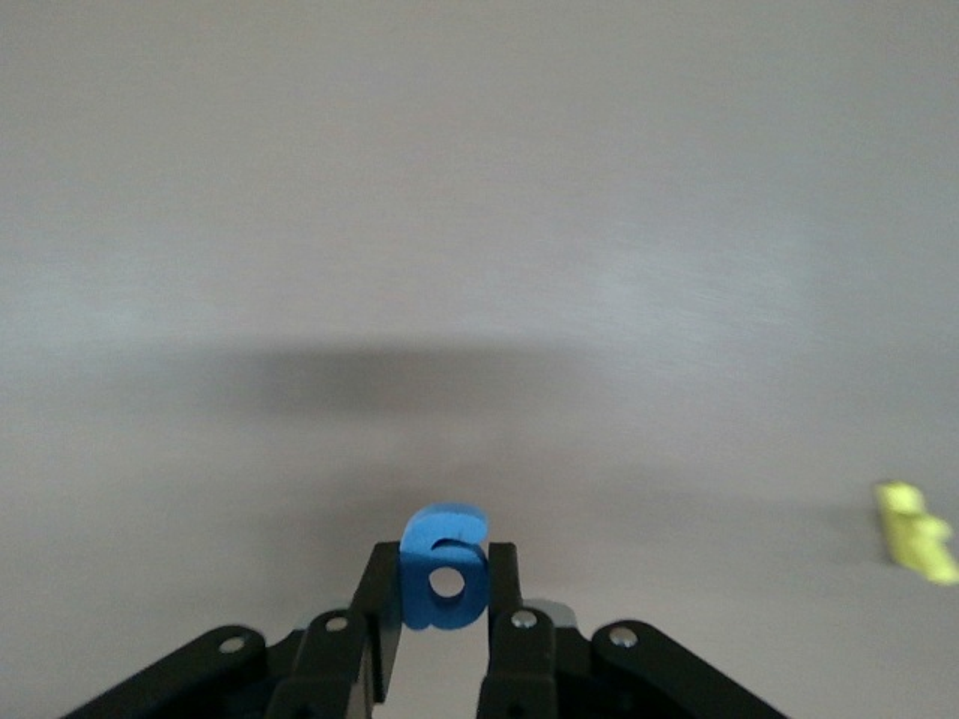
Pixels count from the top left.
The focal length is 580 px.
Query: Please tell me how long the blue letter at (x=445, y=566) is. (Unit: mm) A rough figure will do.
Result: 33
Query: Estimate how far from the lens the blue letter at (x=445, y=566) is. (Unit: mm) A rough figure will do.
Result: 146
Query: How much jaw opening does the blue letter at (x=445, y=566) require? (Unit: mm) A rough figure will do.
Result: 22
